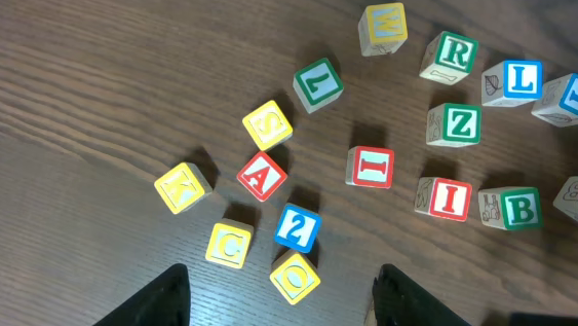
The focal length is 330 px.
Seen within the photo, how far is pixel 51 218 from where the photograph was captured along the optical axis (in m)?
0.281

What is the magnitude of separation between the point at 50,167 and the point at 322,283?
0.257 metres

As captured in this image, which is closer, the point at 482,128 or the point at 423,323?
the point at 423,323

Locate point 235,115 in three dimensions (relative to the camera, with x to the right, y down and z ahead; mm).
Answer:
(-47, -41, 289)

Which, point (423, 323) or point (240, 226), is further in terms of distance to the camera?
point (240, 226)

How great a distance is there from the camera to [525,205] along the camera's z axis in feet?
0.856

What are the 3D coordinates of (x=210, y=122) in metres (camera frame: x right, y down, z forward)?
(-0.068, -0.035, 0.288)

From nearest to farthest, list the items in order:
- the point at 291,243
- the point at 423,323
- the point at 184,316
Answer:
1. the point at 423,323
2. the point at 184,316
3. the point at 291,243

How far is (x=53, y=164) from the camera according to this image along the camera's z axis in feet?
0.929

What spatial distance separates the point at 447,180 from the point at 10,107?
37.4 cm

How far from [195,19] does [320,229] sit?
214 mm

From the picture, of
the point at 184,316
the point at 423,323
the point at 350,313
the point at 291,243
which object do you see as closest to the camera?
the point at 423,323

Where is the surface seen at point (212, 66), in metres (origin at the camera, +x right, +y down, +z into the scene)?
(-0.068, -0.084, 0.291)

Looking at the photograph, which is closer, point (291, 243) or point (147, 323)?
point (147, 323)

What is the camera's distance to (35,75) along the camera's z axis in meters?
0.286

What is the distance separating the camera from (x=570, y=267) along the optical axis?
11.40 inches

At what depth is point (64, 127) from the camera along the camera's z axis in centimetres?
28.5

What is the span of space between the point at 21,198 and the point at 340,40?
31.2 cm

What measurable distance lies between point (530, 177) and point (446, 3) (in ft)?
0.554

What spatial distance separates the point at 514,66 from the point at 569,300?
0.204 m

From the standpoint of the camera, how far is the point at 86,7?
29.0 cm

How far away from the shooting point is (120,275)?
11.03 inches

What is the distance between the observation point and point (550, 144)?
0.294 metres
